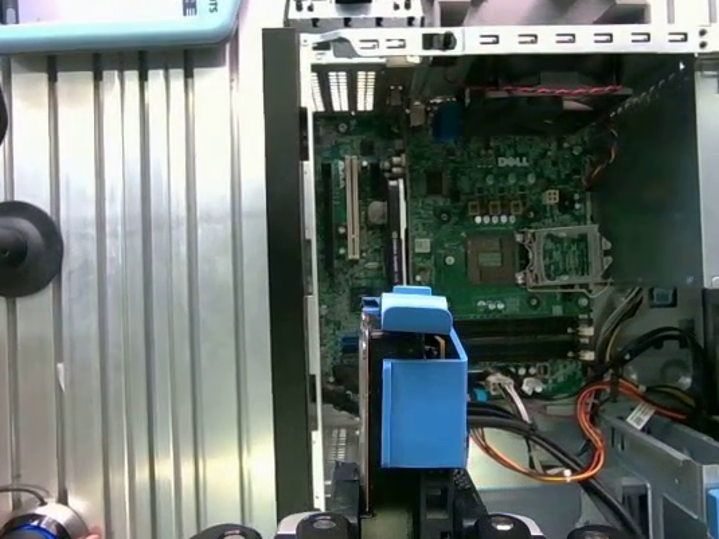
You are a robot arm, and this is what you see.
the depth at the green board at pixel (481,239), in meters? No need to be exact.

0.45 m

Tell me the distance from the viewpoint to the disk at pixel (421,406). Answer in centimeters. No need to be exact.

12 cm

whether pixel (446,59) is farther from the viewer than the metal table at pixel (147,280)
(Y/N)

N

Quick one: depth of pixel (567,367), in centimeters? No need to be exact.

45 cm

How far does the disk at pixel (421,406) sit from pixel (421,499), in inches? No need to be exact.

1 in

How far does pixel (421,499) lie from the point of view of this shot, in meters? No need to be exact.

0.13 m

